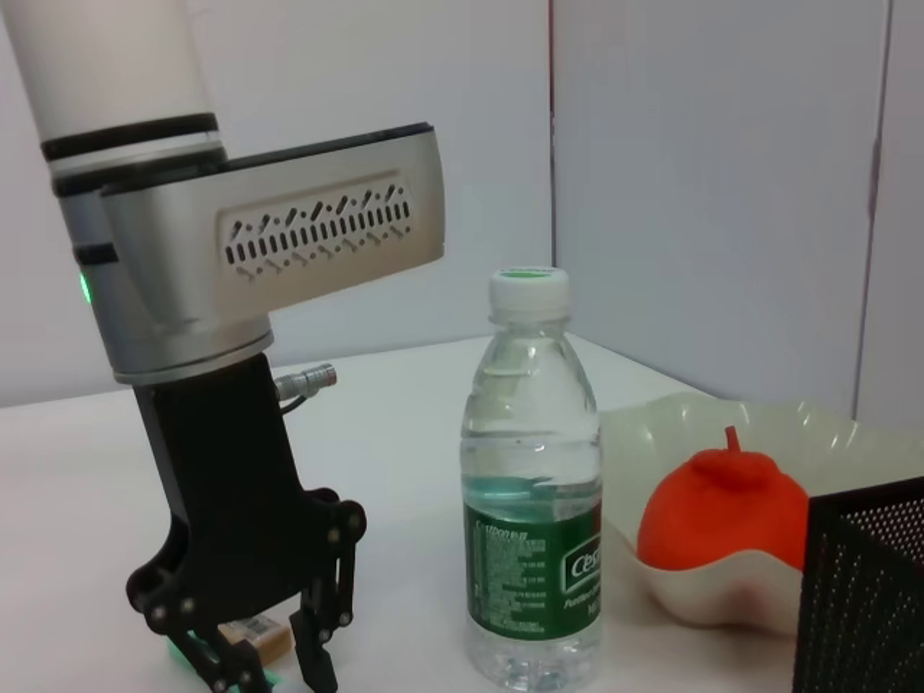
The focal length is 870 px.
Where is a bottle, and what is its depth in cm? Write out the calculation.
Position in the image: (530, 425)
Edge pixels: (463, 482), (600, 477)
Span in the image = √((600 − 463)² + (482 − 477)²) = 137 px
Actual span ≈ 5.6 cm
Depth = focal length × actual span / span in the image = 870 × 5.6 / 137 = 35.6 cm
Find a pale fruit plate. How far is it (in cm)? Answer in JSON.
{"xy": [832, 454], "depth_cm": 51.5}
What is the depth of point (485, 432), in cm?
35.2
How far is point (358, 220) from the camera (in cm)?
27.9
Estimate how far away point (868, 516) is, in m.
0.308
